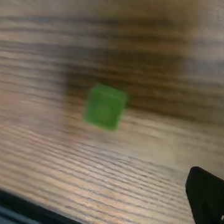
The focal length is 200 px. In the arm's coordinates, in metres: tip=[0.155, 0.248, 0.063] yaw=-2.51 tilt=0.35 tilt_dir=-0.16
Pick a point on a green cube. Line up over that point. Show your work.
Green cube: at (105, 107)
Going straight down, the gripper lands at: (112, 127)
Error right in the image ≈ -0.002 m
Error up in the image ≈ 0.024 m
Image right, in the arm's axes = (cos(yaw), sin(yaw)) = (cos(-2.51), sin(-2.51)) = (-0.807, -0.590)
Image up, in the arm's axes = (-sin(yaw), cos(yaw)) = (0.590, -0.807)
Move = error right * image right + error up * image up = -0.002 * (-0.807, -0.590) + 0.024 * (0.590, -0.807) = (0.016, -0.018) m
Goal = tip + move = (0.155, 0.248) + (0.016, -0.018) = (0.171, 0.230) m
Distance to move = sqrt(0.016^2 + (-0.018)^2) = 0.024 m
Already lined up (within 0.02 m)? 0.024 >= 0.02, so no
